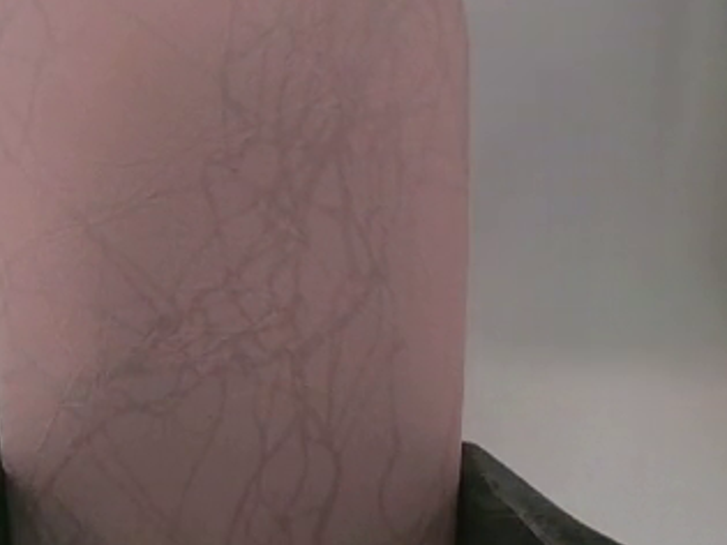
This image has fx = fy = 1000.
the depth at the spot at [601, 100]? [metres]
0.183 m.

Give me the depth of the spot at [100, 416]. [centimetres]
10.9 cm.

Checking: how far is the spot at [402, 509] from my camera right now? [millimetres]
118 mm.

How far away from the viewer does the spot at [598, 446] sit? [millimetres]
186 mm.

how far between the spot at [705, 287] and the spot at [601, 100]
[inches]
1.5 in.

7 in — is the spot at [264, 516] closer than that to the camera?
Yes.

